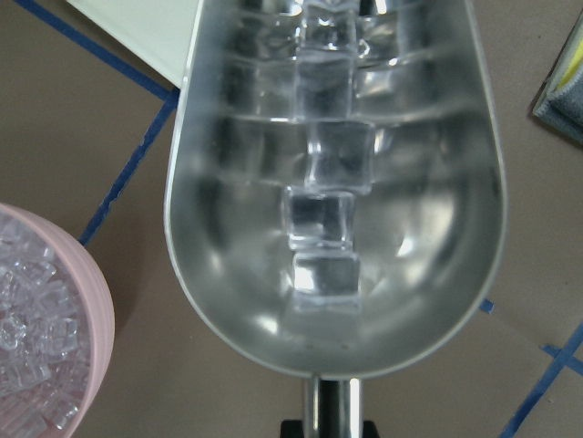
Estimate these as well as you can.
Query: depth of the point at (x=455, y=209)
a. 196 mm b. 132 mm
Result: b
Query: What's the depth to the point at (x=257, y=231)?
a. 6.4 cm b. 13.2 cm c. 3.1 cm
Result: b
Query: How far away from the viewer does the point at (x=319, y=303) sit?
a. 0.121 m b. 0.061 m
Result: a
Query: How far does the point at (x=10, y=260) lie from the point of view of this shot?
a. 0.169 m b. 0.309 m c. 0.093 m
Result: b
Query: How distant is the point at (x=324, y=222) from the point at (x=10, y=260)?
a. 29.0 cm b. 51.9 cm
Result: a
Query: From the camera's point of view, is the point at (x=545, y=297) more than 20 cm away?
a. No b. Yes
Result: b
